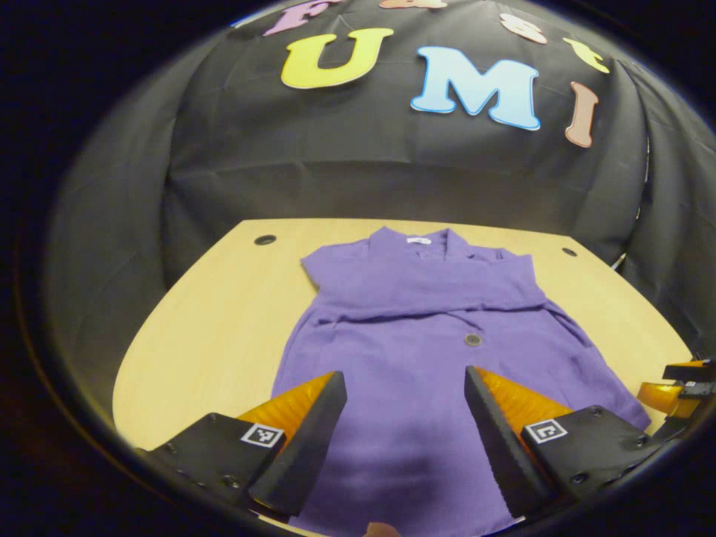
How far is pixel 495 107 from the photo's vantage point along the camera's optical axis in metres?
0.455

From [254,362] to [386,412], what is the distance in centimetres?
18.2

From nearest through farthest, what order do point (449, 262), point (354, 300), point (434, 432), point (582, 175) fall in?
point (434, 432) < point (354, 300) < point (449, 262) < point (582, 175)

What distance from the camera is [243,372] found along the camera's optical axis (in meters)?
0.260

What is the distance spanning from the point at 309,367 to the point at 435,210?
621 millimetres

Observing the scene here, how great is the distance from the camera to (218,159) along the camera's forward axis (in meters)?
0.683

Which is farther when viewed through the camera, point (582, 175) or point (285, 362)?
point (582, 175)

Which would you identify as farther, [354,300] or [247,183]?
[247,183]

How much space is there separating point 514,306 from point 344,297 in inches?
10.65

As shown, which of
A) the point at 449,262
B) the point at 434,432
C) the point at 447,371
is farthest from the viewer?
the point at 449,262

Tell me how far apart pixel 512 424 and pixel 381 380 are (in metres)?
0.198

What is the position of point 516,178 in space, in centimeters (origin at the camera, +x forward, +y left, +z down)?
(58.3, -48.4, -33.4)

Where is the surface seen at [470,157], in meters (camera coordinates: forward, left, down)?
(0.574, -0.312, -0.376)

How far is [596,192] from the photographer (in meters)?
0.519

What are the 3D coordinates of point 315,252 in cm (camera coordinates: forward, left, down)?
(50.9, 9.3, -3.9)

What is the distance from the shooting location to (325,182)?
2.248ft

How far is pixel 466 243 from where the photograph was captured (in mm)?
540

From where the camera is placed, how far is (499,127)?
49.5cm

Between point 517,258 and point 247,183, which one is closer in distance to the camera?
point 517,258

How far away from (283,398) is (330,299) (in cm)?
24.9

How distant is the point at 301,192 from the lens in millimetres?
714

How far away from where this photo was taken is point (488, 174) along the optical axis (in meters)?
0.596

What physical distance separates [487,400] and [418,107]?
0.731m
